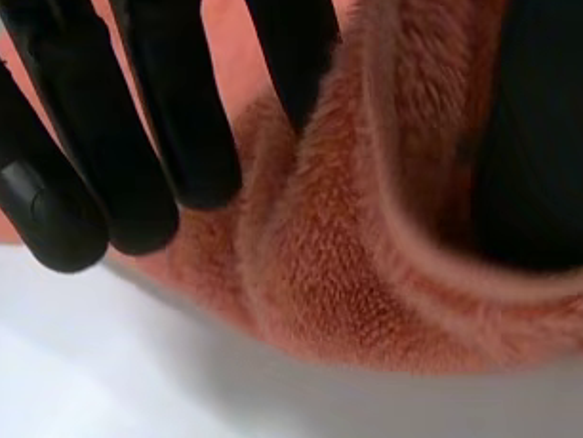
The 3D distance between the point at column 39, row 313 and the point at column 48, row 408 comes to 5.0 cm.
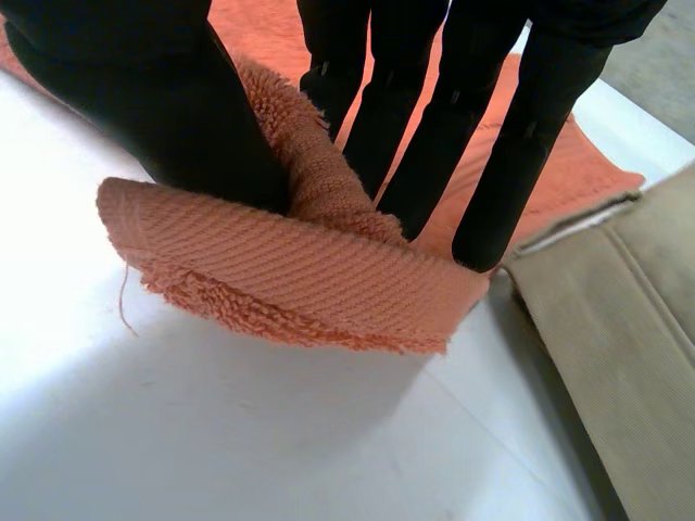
The 3D distance between the point at column 665, row 81 and the point at column 654, row 301 comes to 51.7 cm.
